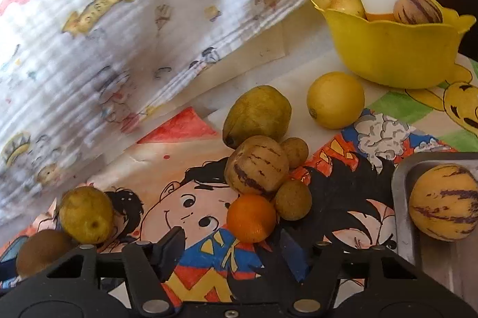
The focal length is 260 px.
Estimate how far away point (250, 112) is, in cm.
21.4
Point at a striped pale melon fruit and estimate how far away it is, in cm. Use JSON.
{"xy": [444, 200], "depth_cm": 11.0}
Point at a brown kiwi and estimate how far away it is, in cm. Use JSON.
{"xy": [44, 247], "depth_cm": 16.6}
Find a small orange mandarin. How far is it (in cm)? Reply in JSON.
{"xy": [250, 216], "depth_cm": 16.5}
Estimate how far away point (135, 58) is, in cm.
20.1
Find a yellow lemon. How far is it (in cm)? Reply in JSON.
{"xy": [336, 95], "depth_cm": 21.0}
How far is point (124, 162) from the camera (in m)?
0.27
